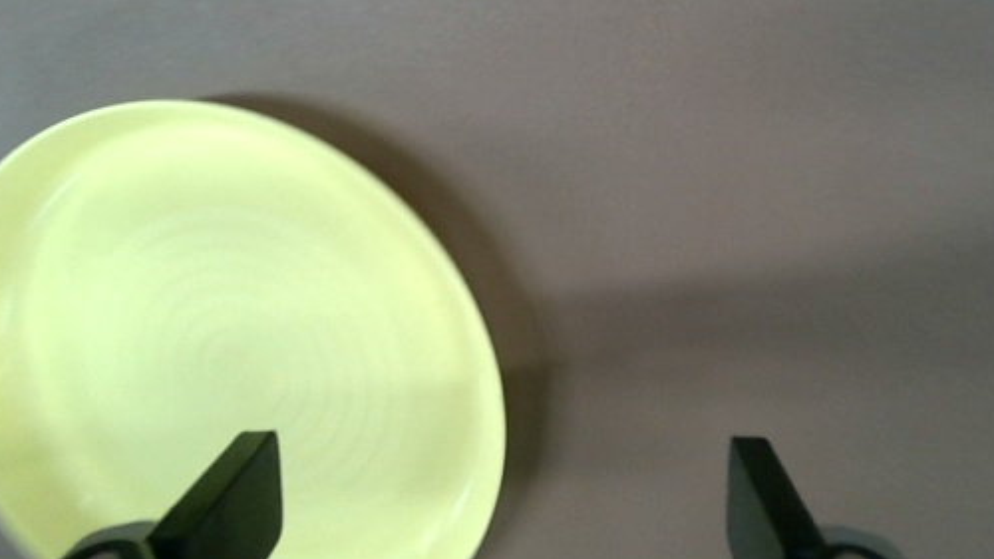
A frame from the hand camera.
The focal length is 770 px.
How far apart are the jaw tips and the plate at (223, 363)? Use millimetres. A rough figure will do.
roughly 127 mm
